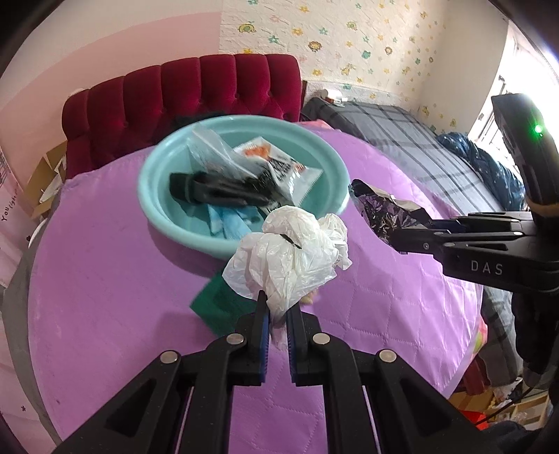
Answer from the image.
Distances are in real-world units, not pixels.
Tell me the distance between the point at x=270, y=162 and the point at x=100, y=275.
11.9 in

I want to know how far the point at x=153, y=229 is from the point at x=410, y=251.
12.6 in

I wonder if the point at x=203, y=297 is further away from the camera than the point at x=430, y=149. Reply YES or NO.
NO

